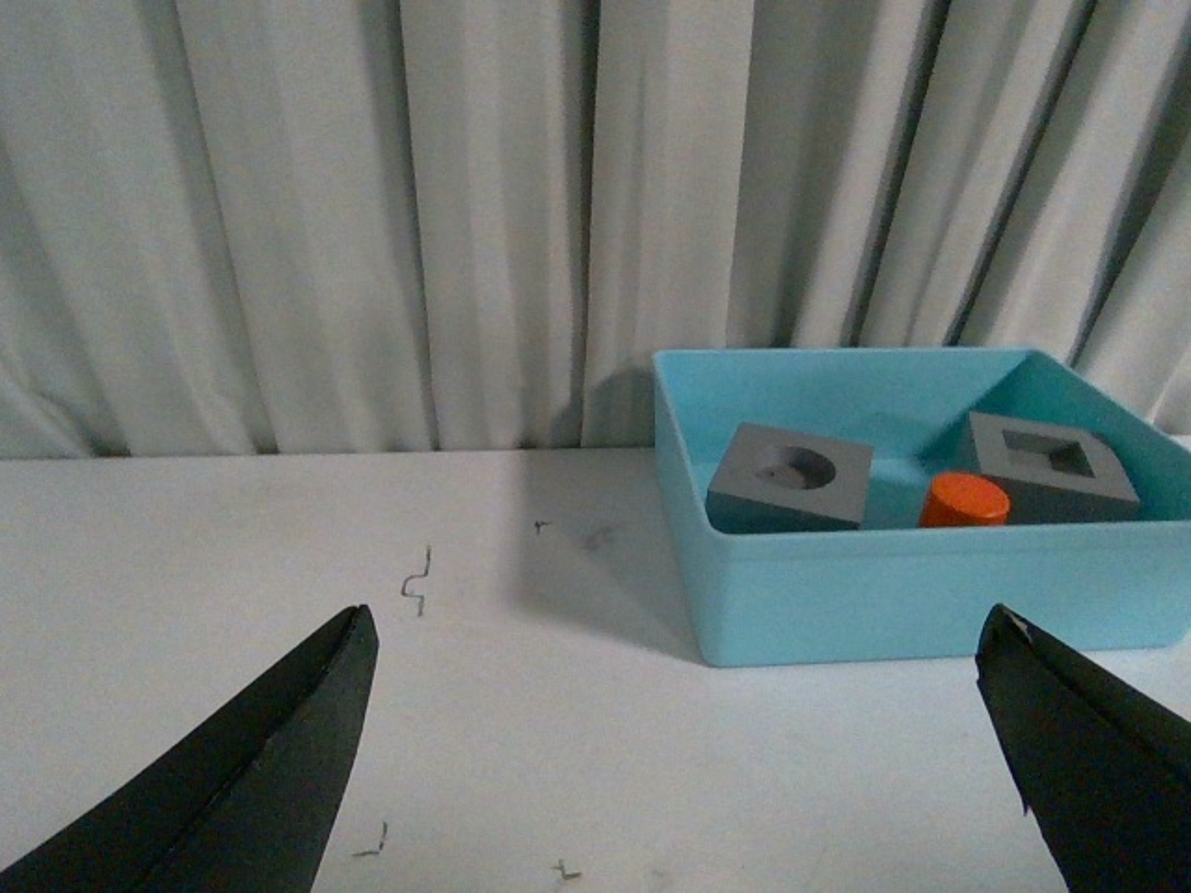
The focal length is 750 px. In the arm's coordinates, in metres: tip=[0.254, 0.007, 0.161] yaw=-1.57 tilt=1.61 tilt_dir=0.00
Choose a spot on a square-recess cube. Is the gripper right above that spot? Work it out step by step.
Square-recess cube: at (784, 482)
Spot straight below the gripper: below the image
Offset right in the image ≈ 0.118 m
Offset up in the image ≈ 0.325 m
Image right, in the arm's axes = (cos(yaw), sin(yaw)) = (cos(-1.57), sin(-1.57)) = (0.001, -1.000)
Image up, in the arm's axes = (-sin(yaw), cos(yaw)) = (1.000, 0.001)
Move = offset right × image right + offset up × image up = 0.118 × (0.001, -1.000) + 0.325 × (1.000, 0.001) = (0.325, -0.118) m
Goal = tip + move = (0.254, 0.007) + (0.325, -0.118) = (0.579, -0.111) m
Length of the move = √(0.325² + (-0.118)²) = 0.346 m
Lined up (within 0.02 m)? 0.346 ≥ 0.02, so no
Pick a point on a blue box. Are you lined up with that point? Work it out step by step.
Blue box: at (883, 590)
Spot straight below the gripper: below the image
Offset right in the image ≈ 0.153 m
Offset up in the image ≈ 0.237 m
Image right, in the arm's axes = (cos(yaw), sin(yaw)) = (cos(-1.57), sin(-1.57)) = (0.001, -1.000)
Image up, in the arm's axes = (-sin(yaw), cos(yaw)) = (1.000, 0.001)
Move = offset right × image right + offset up × image up = 0.153 × (0.001, -1.000) + 0.237 × (1.000, 0.001) = (0.237, -0.153) m
Goal = tip + move = (0.254, 0.007) + (0.237, -0.153) = (0.491, -0.146) m
Length of the move = √(0.237² + (-0.153)²) = 0.282 m
Lined up (within 0.02 m)? 0.282 ≥ 0.02, so no
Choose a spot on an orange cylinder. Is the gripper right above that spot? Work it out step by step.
Orange cylinder: at (961, 501)
Spot straight below the gripper: below the image
Offset right in the image ≈ 0.210 m
Offset up in the image ≈ 0.285 m
Image right, in the arm's axes = (cos(yaw), sin(yaw)) = (cos(-1.57), sin(-1.57)) = (0.001, -1.000)
Image up, in the arm's axes = (-sin(yaw), cos(yaw)) = (1.000, 0.001)
Move = offset right × image right + offset up × image up = 0.210 × (0.001, -1.000) + 0.285 × (1.000, 0.001) = (0.285, -0.210) m
Goal = tip + move = (0.254, 0.007) + (0.285, -0.210) = (0.539, -0.203) m
Length of the move = √(0.285² + (-0.210)²) = 0.354 m
Lined up (within 0.02 m)? 0.354 ≥ 0.02, so no
